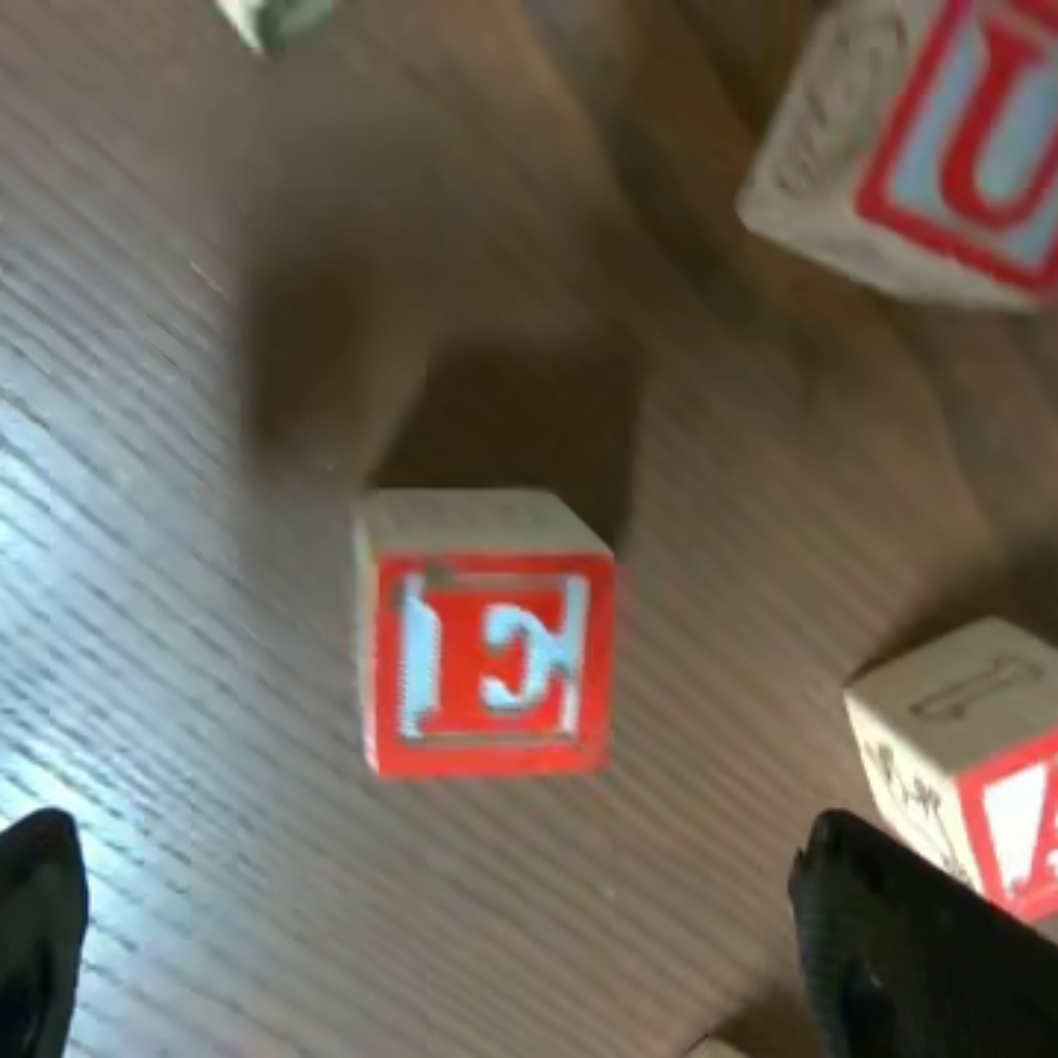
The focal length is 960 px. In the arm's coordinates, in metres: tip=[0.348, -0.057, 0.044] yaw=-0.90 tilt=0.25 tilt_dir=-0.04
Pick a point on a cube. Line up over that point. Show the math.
Cube: pixel (1030, 794)
Where the gripper would land: (394, 750)
Gap right in the picture ≈ 0.090 m
Gap up in the picture ≈ -0.012 m
Picture right, in the arm's axes = (cos(yaw), sin(yaw)) = (cos(-0.90), sin(-0.90)) = (0.622, -0.783)
Picture up, in the arm's axes = (-sin(yaw), cos(yaw)) = (0.783, 0.622)
Move = gap right × picture right + gap up × picture up = 0.090 × (0.622, -0.783) + (-0.012) × (0.783, 0.622) = (0.047, -0.078) m
Goal = tip + move = (0.348, -0.057) + (0.047, -0.078) = (0.395, -0.135) m
Length of the move = √(0.047² + (-0.078)²) = 0.091 m
Lined up before moving (within 0.02 m)? 0.091 ≥ 0.02, so no
